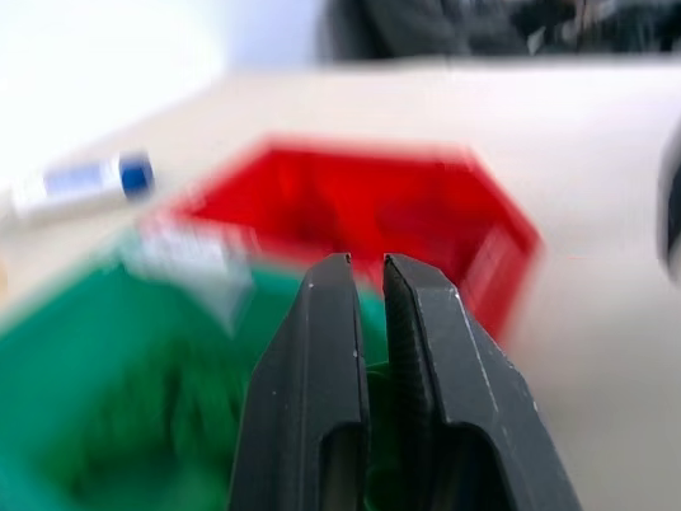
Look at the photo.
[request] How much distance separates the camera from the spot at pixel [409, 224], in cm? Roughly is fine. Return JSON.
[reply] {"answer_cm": 32}
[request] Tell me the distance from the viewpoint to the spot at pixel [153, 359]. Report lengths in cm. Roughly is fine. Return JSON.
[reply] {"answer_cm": 24}
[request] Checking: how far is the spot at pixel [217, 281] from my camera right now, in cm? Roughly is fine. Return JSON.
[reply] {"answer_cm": 23}
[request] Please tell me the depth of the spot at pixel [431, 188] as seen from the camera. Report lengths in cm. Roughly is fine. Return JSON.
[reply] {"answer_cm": 30}
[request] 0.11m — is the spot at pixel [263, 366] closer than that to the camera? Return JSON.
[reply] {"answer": true}
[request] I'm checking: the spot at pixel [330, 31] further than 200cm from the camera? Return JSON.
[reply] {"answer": false}
